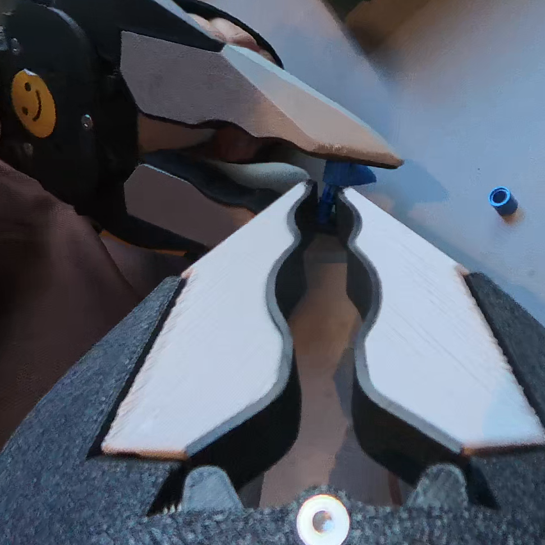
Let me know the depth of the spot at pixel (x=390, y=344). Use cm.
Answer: 7.9 centimetres
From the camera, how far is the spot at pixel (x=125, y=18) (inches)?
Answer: 5.9 inches
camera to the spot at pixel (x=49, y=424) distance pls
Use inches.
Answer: 2.9 inches
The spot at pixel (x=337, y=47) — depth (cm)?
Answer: 25.0 centimetres
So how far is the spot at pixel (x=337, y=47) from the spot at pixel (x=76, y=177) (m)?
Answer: 0.161 metres
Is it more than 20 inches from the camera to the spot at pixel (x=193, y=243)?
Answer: no
